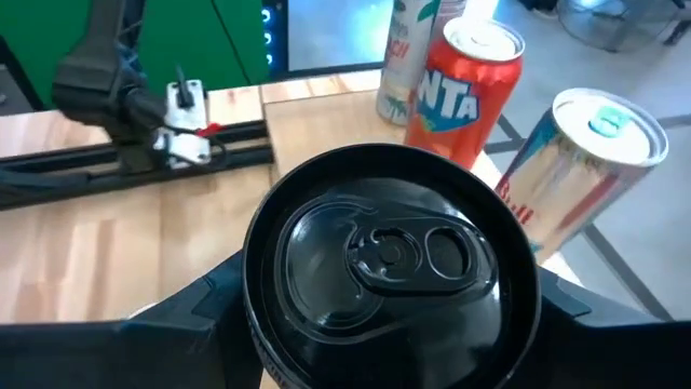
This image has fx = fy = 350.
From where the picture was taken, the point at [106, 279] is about 38.5cm away.
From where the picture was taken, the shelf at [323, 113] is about 36.1cm away.
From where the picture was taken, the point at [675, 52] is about 257.6cm away.
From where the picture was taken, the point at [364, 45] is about 236.2cm away.
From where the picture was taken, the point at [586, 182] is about 16.5cm away.
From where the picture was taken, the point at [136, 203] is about 45.0cm away.
